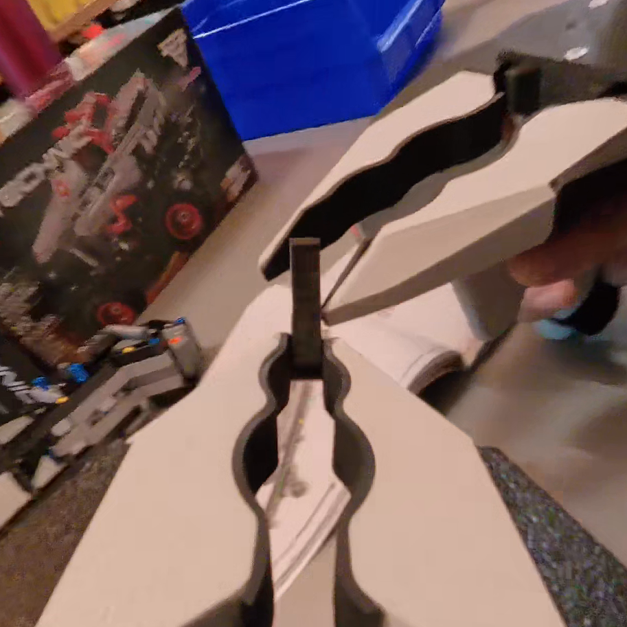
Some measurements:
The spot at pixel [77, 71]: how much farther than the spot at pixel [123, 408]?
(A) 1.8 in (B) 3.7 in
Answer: (B) 3.7 in
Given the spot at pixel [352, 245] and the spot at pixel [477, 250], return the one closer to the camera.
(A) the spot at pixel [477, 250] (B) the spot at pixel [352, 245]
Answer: (A) the spot at pixel [477, 250]
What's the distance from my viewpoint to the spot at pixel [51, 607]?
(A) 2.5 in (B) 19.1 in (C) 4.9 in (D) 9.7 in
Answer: (A) 2.5 in
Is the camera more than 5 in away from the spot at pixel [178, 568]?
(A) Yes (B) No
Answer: (B) No
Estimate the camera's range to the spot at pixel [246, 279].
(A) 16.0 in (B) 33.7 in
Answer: (A) 16.0 in
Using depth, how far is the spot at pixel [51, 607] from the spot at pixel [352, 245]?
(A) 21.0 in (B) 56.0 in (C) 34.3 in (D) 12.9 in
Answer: (D) 12.9 in
